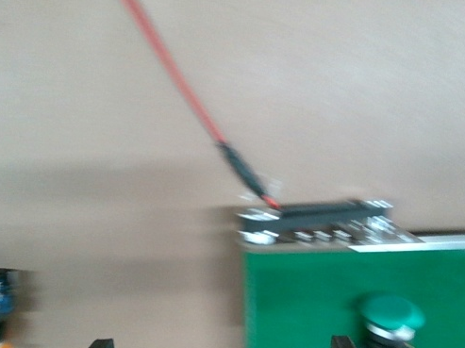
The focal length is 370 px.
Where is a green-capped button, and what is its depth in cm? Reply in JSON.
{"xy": [390, 312], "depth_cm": 27.5}
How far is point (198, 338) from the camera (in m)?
0.348
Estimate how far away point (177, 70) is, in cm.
28.9
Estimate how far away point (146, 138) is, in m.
0.300
